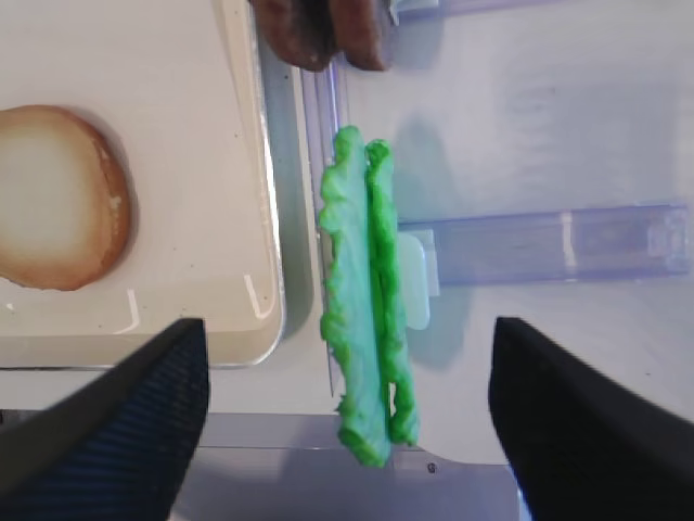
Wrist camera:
Prompt: Need the left-right offset of the tray at x=163, y=73 wrt the fingertips.
a) right: 3.7in
b) left: 3.7in
Response: b) left: 3.7in

Prompt: Identify whether the end effector should move up or down in the wrist image to point at the tray at x=163, y=73.
a) down
b) up
Response: b) up

Prompt: With 10in more along my pointing direction, would I still be short of the tray at x=163, y=73?
a) No
b) Yes
Response: a) No

